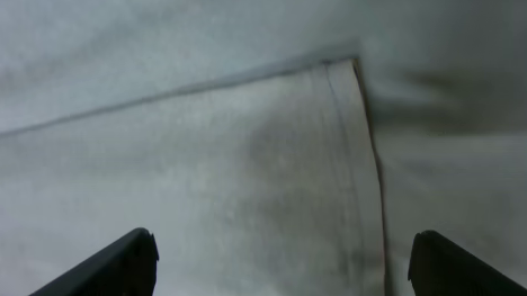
(1) Quick sanity check: is the grey garment near (232, 168) closer than 10 cm to the end effector tips?
Solution: Yes
